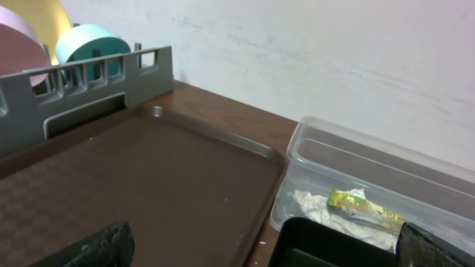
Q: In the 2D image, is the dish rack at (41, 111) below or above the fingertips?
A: above
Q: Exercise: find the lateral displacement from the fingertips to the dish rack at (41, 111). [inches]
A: 11.3 inches to the left
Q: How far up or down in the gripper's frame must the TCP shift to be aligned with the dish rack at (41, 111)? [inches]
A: 1.2 inches down
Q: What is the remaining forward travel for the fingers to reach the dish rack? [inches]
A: 10.2 inches
